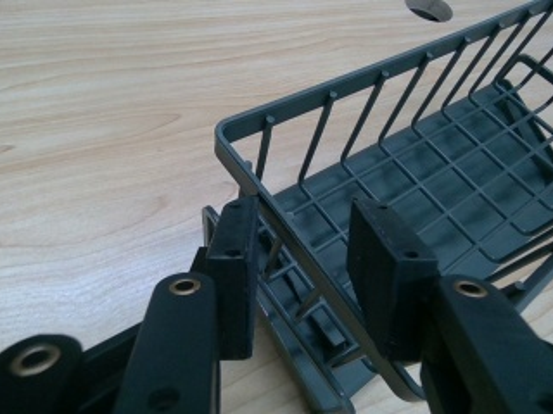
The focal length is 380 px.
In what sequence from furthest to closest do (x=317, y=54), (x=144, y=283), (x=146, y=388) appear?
(x=317, y=54) > (x=144, y=283) > (x=146, y=388)

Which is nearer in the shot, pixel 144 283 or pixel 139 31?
pixel 144 283

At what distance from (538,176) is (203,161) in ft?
0.718

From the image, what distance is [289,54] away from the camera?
0.987 feet

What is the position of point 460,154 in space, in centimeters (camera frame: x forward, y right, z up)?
(24.7, 12.0, 3.4)

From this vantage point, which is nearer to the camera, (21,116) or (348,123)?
(21,116)

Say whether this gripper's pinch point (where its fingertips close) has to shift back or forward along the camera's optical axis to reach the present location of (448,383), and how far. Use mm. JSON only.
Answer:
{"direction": "back", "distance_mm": 48}

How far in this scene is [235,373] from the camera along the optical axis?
17.5 cm

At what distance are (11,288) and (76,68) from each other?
6.19 inches

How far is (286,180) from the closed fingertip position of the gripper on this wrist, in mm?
124

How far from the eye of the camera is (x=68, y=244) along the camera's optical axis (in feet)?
0.628

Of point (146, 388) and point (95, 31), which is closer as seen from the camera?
point (146, 388)

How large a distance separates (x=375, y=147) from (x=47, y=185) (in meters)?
0.196

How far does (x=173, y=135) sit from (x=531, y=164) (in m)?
0.236

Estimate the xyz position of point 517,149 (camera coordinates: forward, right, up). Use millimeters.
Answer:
(257, 164, 39)

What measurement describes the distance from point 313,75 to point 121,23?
15.4 cm

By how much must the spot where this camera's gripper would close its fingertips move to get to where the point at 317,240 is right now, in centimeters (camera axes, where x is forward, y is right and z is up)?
(7.8, 1.4, -1.0)

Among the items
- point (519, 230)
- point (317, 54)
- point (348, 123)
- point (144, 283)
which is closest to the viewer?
point (144, 283)

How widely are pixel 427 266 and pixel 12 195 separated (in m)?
0.214

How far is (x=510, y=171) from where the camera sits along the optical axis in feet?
0.769

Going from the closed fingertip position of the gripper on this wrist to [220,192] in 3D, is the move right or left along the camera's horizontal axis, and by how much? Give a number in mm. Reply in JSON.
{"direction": "left", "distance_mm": 41}

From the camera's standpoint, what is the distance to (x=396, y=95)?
0.295 metres

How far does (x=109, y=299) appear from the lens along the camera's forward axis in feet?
0.595

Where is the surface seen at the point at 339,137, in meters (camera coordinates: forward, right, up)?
(0.263, 0.044, 0.049)

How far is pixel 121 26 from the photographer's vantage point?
0.933ft

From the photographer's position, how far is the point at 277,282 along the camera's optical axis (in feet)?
0.577

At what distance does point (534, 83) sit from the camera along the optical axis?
336 mm
